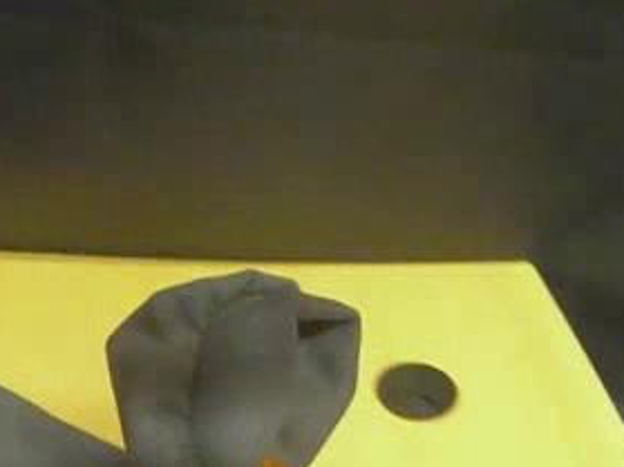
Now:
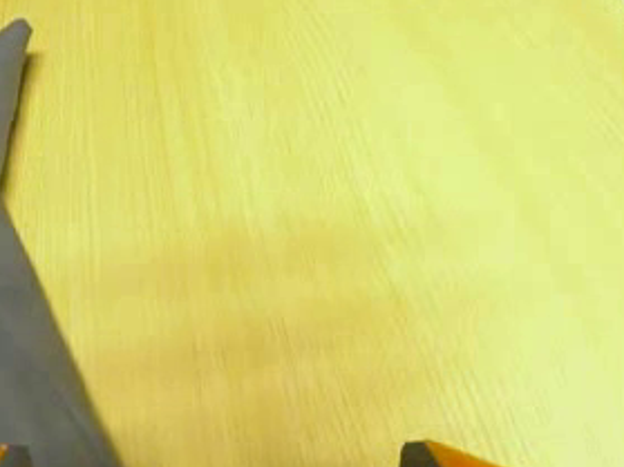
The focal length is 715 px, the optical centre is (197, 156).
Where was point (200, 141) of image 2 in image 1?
out of view
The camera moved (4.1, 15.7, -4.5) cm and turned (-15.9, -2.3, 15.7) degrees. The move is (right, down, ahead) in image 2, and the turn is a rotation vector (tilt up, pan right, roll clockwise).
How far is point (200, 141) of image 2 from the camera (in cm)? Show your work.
In image 1: out of view, so can't triangulate
Depth by eye ≈ 38.9 cm
